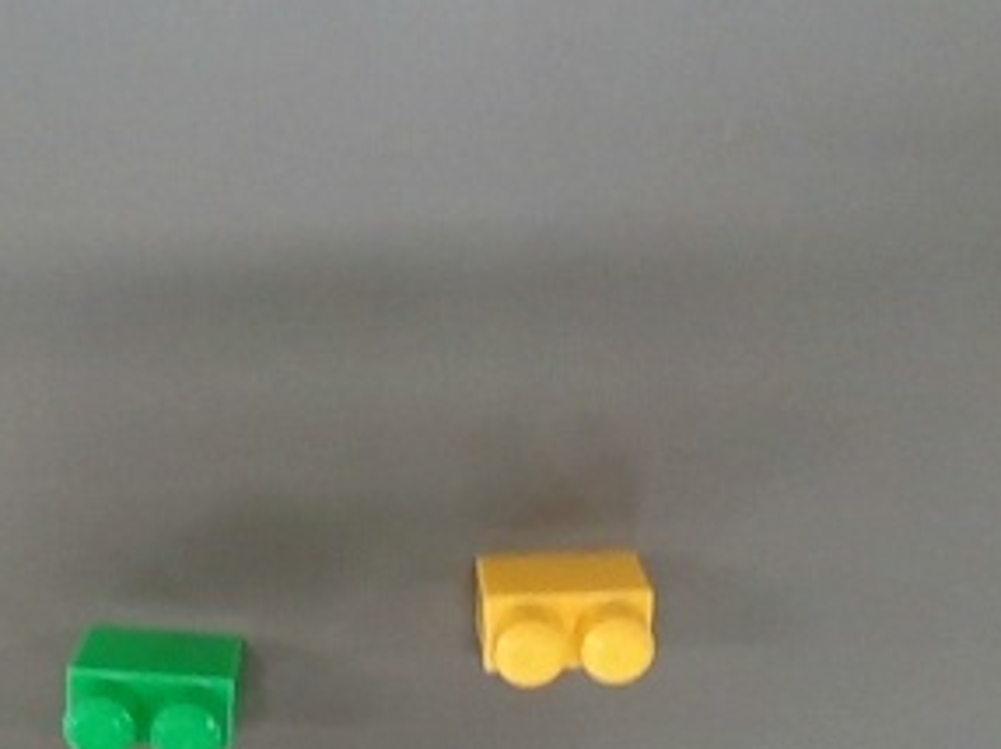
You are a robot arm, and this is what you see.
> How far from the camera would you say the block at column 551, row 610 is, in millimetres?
496 mm, roughly.
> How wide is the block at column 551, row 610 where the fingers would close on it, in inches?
Approximately 2.5 in.
